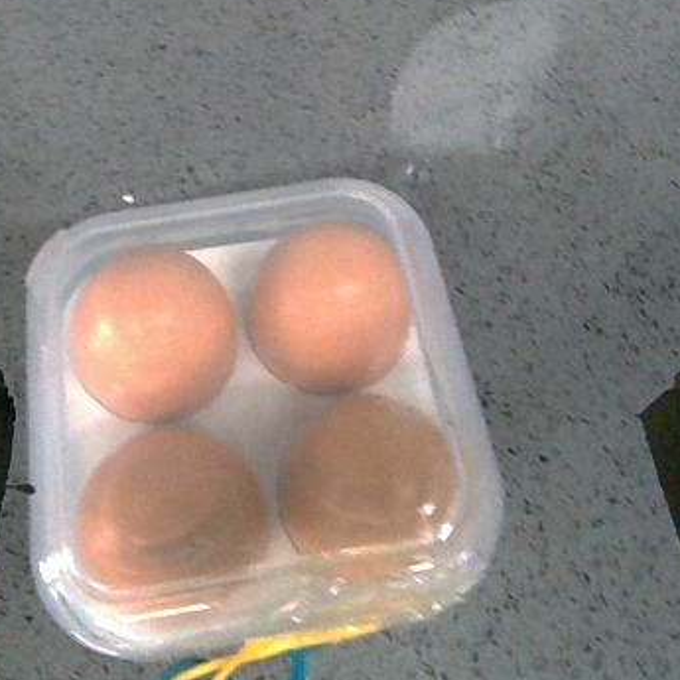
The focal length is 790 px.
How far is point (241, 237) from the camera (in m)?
0.190
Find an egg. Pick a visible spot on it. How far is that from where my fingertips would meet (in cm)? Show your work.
Where the fingertips would meet: pixel (326, 400), depth ≈ 10.2 cm
Egg: pixel (154, 332), depth ≈ 17.9 cm
Forward = object depth − fingertip depth = 17.9 − 10.2 = 7.7 cm
Right of the fingertips ≈ -3.2 cm
Down from the fingertips ≈ 0.1 cm
Distance = √(forward² + right² + down²) = √(7.7² + (-3.2)² + 0.1²) = 8.3 cm
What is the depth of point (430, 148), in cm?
27.6
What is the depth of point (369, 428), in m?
0.173
